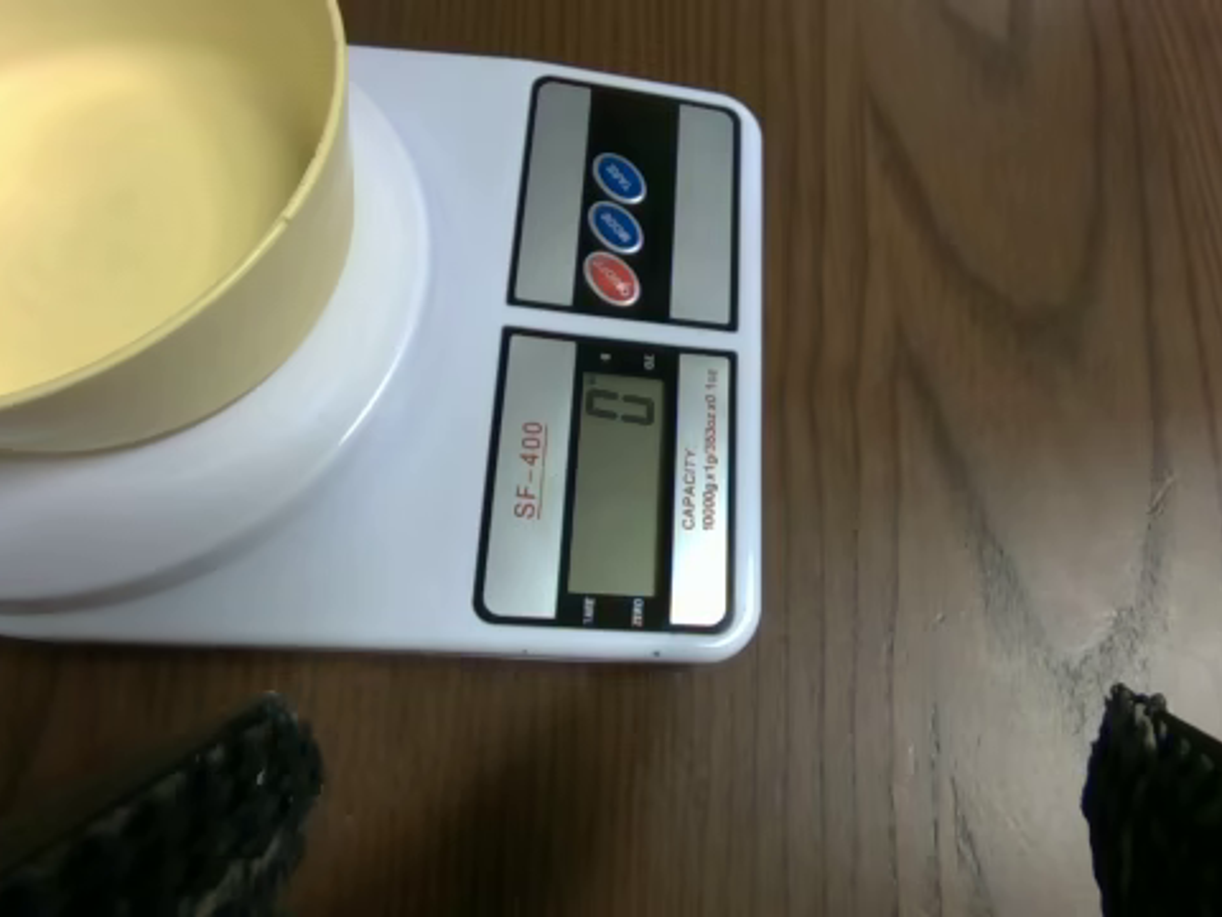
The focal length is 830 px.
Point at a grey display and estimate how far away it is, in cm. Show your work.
Pixel: (622, 398)
Opposite edges: (611, 595), (624, 376)
Span in the image = sqrt((624 - 611)^2 + (595 - 376)^2) = 219 px
Physical span ≈ 5.1 cm
Depth = focal length * physical span / span in the image = 830 * 5.1 / 219 = 19.3 cm
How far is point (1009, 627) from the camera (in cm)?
20.4
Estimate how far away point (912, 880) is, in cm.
18.3
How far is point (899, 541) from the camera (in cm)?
20.8
